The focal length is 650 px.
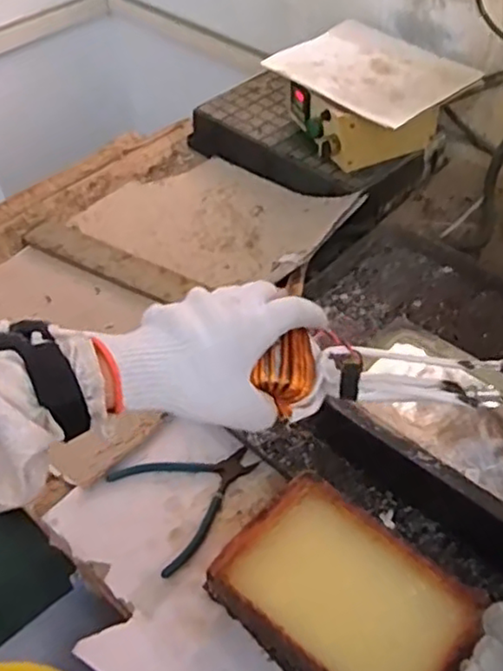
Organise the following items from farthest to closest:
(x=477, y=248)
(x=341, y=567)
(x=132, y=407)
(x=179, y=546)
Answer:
(x=477, y=248)
(x=179, y=546)
(x=341, y=567)
(x=132, y=407)

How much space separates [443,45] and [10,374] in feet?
2.913

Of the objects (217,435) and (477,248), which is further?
(477,248)

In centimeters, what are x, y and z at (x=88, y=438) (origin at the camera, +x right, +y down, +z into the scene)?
(-17.7, 11.5, 72.2)

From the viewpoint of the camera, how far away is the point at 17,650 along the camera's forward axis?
622 millimetres

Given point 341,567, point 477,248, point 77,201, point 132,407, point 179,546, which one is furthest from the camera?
point 77,201

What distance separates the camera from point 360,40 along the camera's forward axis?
3.357ft

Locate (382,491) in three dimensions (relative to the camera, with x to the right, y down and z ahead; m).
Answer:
(0.132, 0.158, 0.636)

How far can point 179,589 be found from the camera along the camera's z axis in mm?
587

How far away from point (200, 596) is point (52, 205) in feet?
2.267

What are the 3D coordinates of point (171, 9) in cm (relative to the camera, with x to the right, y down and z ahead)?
(-17.2, -71.3, 149.8)

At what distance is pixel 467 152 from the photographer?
1053 mm

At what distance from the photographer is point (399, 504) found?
0.624 meters

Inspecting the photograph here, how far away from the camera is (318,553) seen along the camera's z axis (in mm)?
546

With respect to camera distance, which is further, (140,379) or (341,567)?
(341,567)

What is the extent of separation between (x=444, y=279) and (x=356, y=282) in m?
0.116

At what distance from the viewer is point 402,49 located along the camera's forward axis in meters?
1.005

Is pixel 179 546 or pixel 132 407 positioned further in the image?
pixel 179 546

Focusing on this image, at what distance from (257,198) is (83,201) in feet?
0.895

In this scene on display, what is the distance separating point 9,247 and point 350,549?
0.710 metres

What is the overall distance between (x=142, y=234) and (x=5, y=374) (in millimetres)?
640

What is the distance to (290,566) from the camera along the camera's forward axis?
0.546 meters

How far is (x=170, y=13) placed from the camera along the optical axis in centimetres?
150.4
